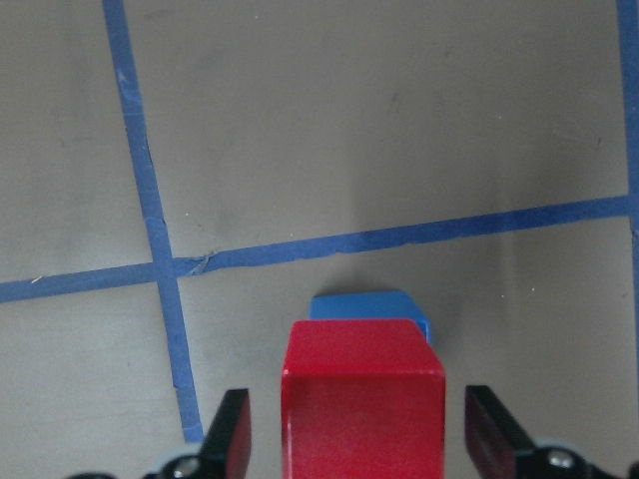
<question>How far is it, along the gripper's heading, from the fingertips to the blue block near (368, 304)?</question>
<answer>About 56 mm, forward only.</answer>
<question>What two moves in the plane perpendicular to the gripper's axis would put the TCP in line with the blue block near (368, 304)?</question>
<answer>The gripper should go 10 mm to the right and 22 mm up.</answer>
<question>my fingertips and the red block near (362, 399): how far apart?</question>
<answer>Distance is 22 mm.</answer>
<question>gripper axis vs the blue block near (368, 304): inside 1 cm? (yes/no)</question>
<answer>no</answer>
